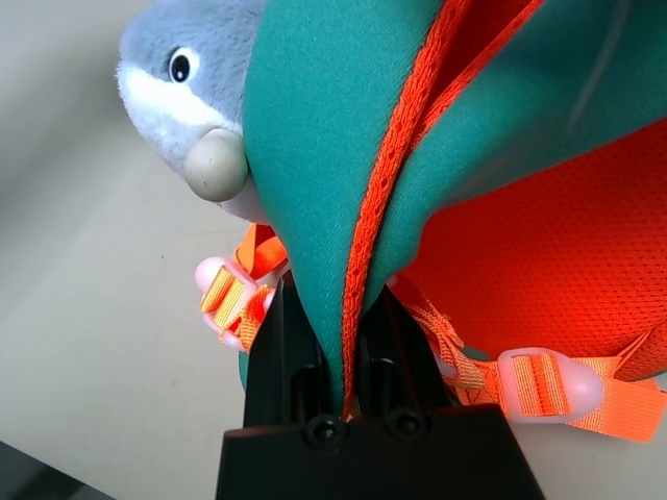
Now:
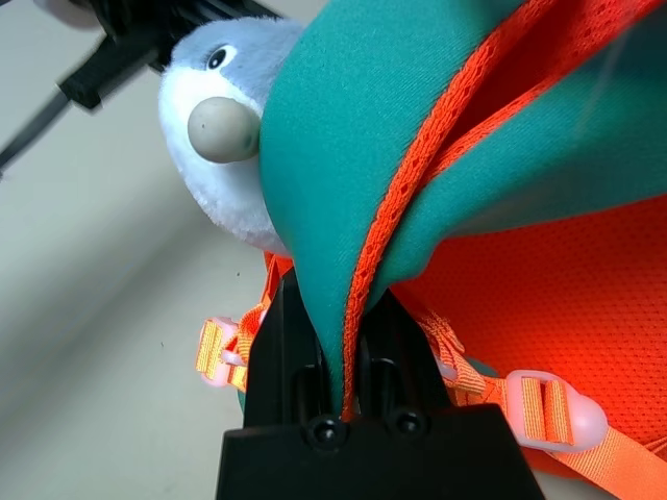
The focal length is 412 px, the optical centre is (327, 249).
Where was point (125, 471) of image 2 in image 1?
[122, 382]
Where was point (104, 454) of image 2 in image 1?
[102, 367]
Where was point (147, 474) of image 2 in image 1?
[143, 384]
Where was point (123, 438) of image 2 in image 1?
[118, 352]
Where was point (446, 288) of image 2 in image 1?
hidden
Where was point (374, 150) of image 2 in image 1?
moved
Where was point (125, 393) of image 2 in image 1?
[118, 312]
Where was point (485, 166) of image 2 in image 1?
moved
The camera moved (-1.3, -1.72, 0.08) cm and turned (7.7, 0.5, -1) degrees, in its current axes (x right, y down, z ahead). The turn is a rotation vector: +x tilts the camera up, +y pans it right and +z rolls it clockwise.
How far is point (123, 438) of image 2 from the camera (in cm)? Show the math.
Same point in image 1: (118, 352)
Lens distortion: small
Corrected for the turn = (118, 352) rotated by (-7.7, -0.5, 1) degrees = (102, 410)
Disparity in y = 410 - 438 = -28 px
Pixels from centre = 410 - 249 = 161 px
Depth = (focal length · move down - pixels from centre · move ahead) / disparity = (412 · (-1.72) - 161 · 0.08) / (-28) = (-708.64 - 12.88) / (-28) = -721.52 / (-28) = 25.8 cm
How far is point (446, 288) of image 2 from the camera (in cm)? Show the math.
Same point in image 1: hidden, so can't triangulate
Estimated depth ≈ 18.5 cm
